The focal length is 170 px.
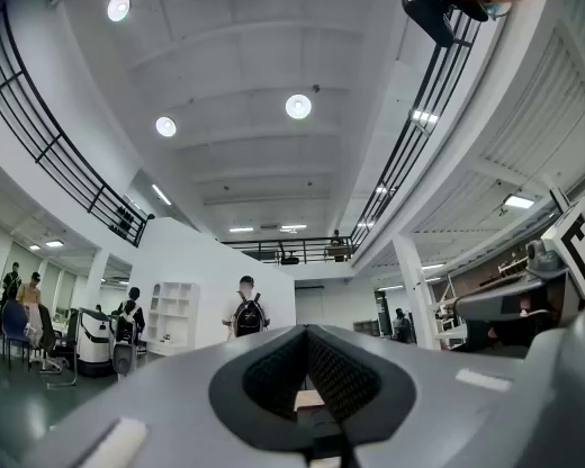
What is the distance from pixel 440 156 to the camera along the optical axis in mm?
1561

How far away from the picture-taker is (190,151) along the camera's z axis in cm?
519.1

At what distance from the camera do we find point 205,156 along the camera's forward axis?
17.894ft

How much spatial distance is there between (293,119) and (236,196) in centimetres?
386.5

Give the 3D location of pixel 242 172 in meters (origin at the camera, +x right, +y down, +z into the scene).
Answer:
(-1.879, -2.290, 6.149)

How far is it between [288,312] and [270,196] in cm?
530.3

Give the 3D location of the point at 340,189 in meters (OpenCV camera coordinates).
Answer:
(1.786, -1.704, 6.199)

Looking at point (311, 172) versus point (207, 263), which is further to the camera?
point (311, 172)

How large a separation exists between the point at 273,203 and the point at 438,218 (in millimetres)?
6168

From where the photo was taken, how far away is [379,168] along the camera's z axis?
18.982ft

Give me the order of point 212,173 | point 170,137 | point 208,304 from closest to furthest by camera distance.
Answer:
point 208,304, point 170,137, point 212,173

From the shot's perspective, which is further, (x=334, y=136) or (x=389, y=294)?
(x=389, y=294)

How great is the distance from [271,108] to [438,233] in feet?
17.926

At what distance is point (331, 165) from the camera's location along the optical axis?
5.979 m

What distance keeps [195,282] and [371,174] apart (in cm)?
670.7

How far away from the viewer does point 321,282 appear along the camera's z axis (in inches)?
226.76

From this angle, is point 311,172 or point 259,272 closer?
point 259,272

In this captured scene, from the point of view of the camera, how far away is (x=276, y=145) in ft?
17.439

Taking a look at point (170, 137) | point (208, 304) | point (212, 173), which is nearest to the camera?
point (208, 304)

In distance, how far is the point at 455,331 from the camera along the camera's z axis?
1.588 meters

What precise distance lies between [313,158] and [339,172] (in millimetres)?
1085

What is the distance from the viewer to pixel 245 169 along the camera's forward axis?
6041 millimetres

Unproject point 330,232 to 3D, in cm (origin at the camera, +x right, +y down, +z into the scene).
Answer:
(187.7, -9.5, 836.6)
